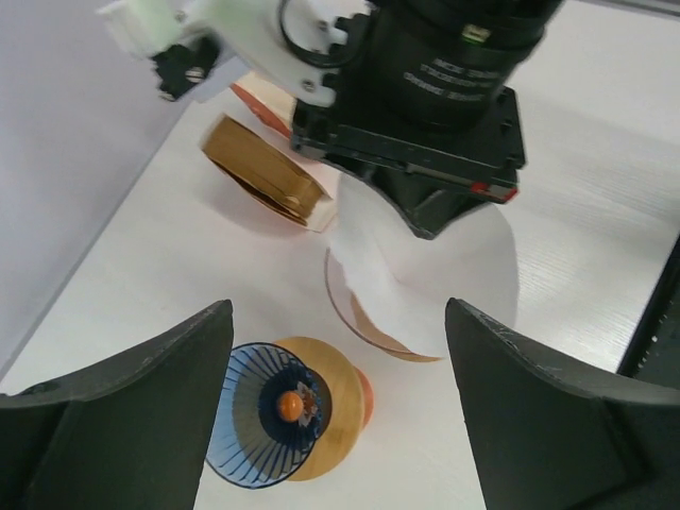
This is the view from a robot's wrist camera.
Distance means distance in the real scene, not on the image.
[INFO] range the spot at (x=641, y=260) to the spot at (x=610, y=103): 20.4 centimeters
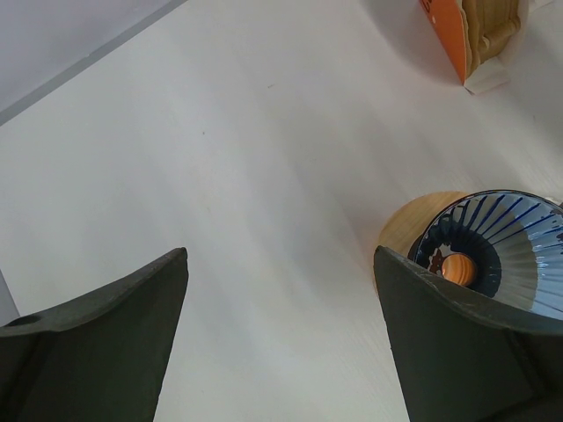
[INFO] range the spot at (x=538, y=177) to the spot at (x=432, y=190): 11.9 centimeters
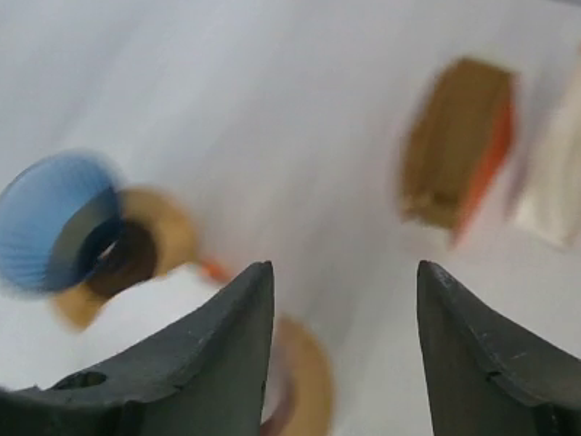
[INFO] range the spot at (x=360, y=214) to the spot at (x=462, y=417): 47.9 centimeters
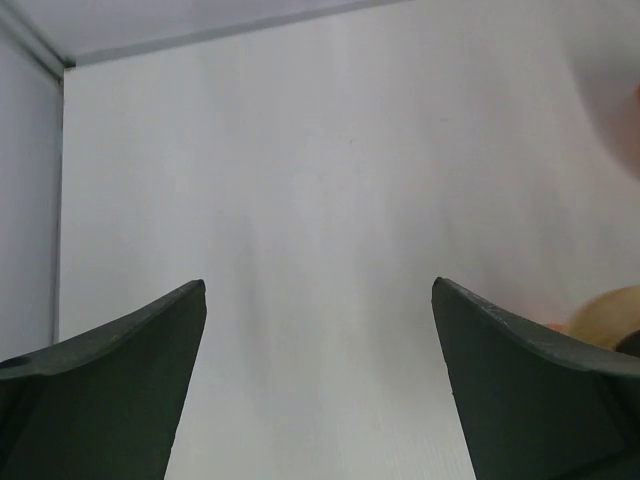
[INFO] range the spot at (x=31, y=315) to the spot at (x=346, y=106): 41.6 centimeters
